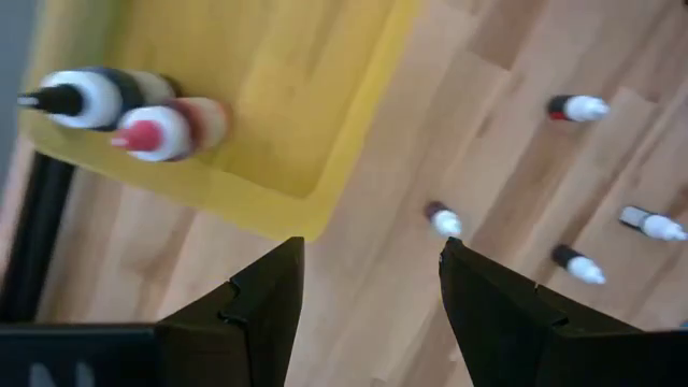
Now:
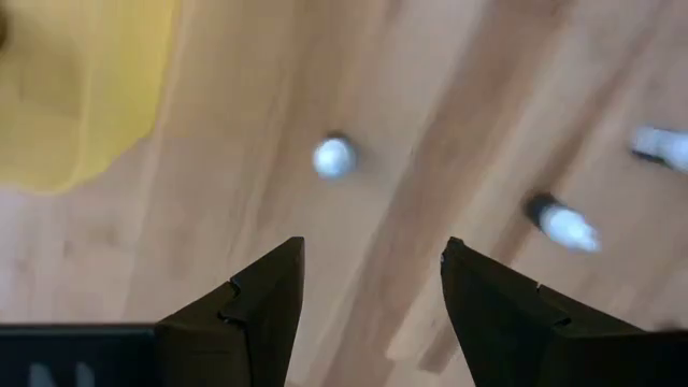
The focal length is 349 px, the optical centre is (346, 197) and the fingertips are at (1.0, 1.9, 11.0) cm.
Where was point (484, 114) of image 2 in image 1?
[531, 194]
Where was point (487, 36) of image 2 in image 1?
[537, 148]
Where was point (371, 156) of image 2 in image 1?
[459, 218]
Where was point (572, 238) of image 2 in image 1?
[585, 274]
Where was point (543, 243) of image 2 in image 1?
[564, 277]
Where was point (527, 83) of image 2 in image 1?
[558, 177]
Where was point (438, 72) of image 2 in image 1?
[505, 168]
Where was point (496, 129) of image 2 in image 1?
[538, 204]
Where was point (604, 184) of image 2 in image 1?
[603, 240]
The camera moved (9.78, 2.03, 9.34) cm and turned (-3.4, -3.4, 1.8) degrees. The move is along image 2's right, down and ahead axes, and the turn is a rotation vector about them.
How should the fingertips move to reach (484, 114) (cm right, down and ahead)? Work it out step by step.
In image 1: (531, 194)
Lens distortion: small
Without the rotation = (531, 194) rotated by (3.4, 3.4, -1.8) degrees = (558, 166)
Shift in x = 558 - 484 = 74 px
Pixels from centre = 558 - 346 = 212 px
Depth = (focal length * move right - pixels from centre * move ahead) / shift = (349 * 9.78 - 212 * 9.34) / 74 = (3413.22 - 1980.08) / 74 = 1433.14 / 74 = 19.4 cm
Right of the camera = (x - centre x) * depth / focal length = (484 - 346) * 19.4 / 349 = 7.7 cm
Down from the camera = (y - centre y) * depth / focal length = (114 - 197) * 19.4 / 349 = -4.6 cm
Offset = (right, down, depth) - fingertips = (7.7, -4.6, 19.4) - (1.0, 1.9, 11.0) = (6.7, -6.5, 8.4) cm
Is that point where the fingertips would close? no
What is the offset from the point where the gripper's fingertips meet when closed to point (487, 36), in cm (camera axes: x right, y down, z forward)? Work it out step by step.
In image 1: (537, 148)
Lens distortion: small
Without the rotation = (537, 148) rotated by (3.4, 3.4, -1.8) degrees = (565, 118)
Shift in y = 118 - 36 = 82 px
Pixels from centre = 118 - 197 = -79 px
Depth = (focal length * move down - pixels from centre * move ahead) / shift = (349 * 2.03 - (-79) * 9.34) / 82 = (708.47 - (-737.86)) / 82 = 1446.33 / 82 = 17.6 cm
Right of the camera = (x - centre x) * depth / focal length = (487 - 346) * 17.6 / 349 = 7.1 cm
Down from the camera = (y - centre y) * depth / focal length = (36 - 197) * 17.6 / 349 = -8.1 cm
Offset = (right, down, depth) - fingertips = (7.1, -8.1, 17.6) - (1.0, 1.9, 11.0) = (6.1, -10.0, 6.6) cm
Is that point where the fingertips would close? no
